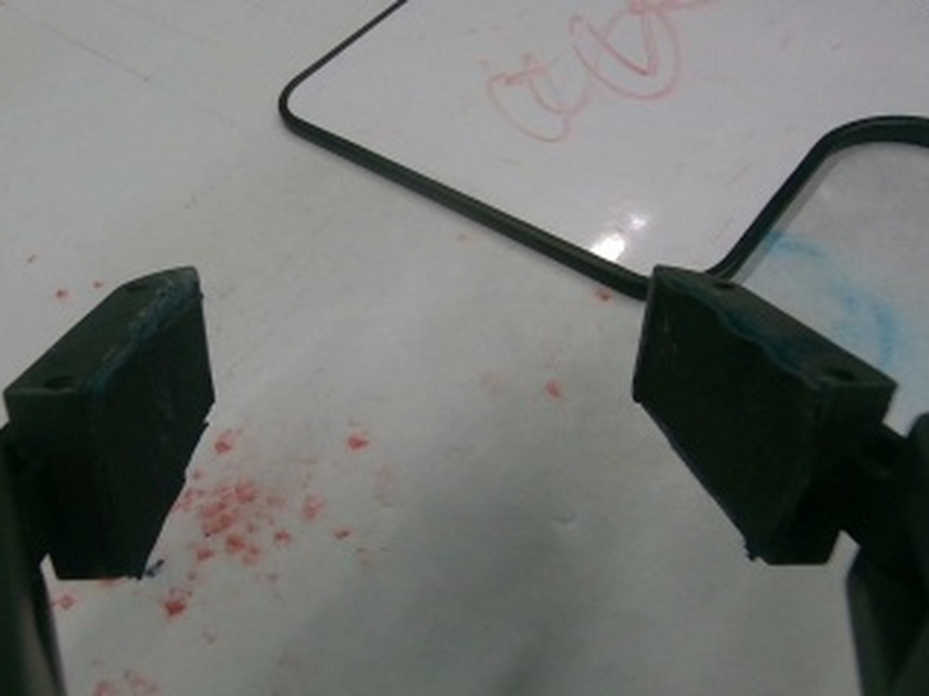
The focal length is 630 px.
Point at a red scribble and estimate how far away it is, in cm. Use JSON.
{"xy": [625, 50], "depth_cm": 19.7}
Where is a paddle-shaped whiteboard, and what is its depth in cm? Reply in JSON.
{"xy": [611, 120], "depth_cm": 18.0}
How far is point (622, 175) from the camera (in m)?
0.167
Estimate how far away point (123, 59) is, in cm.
26.6
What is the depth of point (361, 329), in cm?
15.9
